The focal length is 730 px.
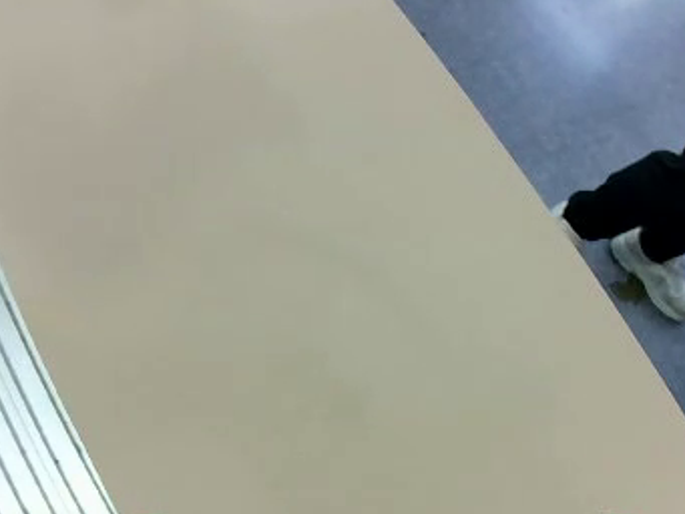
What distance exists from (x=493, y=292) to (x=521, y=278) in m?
0.043

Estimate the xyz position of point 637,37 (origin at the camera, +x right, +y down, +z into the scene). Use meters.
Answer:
(1.043, -0.813, 2.396)

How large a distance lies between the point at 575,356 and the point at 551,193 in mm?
1290

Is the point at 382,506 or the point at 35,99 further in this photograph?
the point at 35,99

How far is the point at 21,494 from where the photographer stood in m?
0.749

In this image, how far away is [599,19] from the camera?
2.393 meters

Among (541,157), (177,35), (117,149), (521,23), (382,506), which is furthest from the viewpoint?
(521,23)

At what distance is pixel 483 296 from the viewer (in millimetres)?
803

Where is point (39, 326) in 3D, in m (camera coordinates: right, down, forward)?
(-0.310, 0.065, 0.698)

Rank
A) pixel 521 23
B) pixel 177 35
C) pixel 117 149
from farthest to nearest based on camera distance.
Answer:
pixel 521 23
pixel 177 35
pixel 117 149

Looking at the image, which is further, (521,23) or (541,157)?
(521,23)

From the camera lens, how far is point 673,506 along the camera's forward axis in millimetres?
735

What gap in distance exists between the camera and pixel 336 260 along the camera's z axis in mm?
788

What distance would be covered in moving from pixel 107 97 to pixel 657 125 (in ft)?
6.301

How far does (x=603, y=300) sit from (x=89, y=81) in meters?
0.672

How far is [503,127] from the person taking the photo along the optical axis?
2.073 metres

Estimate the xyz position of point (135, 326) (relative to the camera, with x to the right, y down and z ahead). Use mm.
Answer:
(-210, 67, 717)

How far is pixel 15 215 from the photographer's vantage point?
745 mm

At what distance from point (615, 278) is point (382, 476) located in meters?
1.437

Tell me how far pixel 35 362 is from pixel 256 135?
0.376 m

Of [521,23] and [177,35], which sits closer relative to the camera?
[177,35]

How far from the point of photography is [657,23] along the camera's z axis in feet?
8.085

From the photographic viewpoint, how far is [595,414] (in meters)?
0.766
